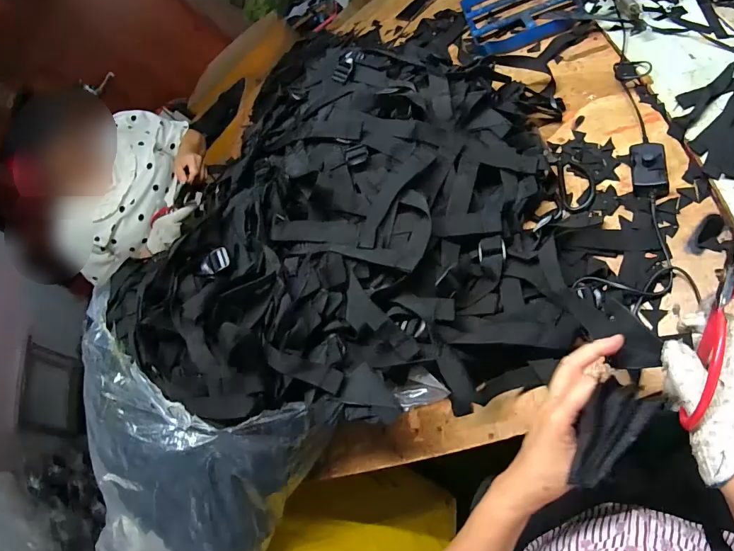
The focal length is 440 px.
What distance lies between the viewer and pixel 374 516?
0.92 metres

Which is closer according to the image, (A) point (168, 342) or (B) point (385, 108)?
(A) point (168, 342)

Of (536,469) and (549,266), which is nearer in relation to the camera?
(536,469)

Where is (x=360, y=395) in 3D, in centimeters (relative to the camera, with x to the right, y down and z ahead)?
(-1.1, 13.2, 48.0)

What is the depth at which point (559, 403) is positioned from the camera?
305 millimetres

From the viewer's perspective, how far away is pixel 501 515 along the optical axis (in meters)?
0.31

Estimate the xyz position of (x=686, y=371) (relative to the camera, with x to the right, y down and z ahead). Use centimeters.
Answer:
(23.9, 7.2, 26.1)

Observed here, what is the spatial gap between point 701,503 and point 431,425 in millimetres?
354

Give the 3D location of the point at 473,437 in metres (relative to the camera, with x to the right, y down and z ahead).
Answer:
(0.126, 0.201, 0.504)

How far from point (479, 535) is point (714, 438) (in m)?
0.22

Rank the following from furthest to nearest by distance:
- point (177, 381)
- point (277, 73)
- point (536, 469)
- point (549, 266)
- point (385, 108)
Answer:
point (277, 73), point (385, 108), point (177, 381), point (549, 266), point (536, 469)

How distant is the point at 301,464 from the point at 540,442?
37.5 centimetres

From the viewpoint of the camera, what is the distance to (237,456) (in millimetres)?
491

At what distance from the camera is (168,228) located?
1022mm

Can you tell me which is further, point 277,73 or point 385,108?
point 277,73

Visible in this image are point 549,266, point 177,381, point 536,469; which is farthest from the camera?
point 177,381

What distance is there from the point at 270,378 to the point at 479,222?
320mm

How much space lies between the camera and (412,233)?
506 millimetres

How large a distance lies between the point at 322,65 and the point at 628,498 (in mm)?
801

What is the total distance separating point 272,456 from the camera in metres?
0.52

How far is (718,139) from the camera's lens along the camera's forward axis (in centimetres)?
41.2

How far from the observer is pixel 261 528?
0.55 m

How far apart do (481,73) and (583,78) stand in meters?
0.19
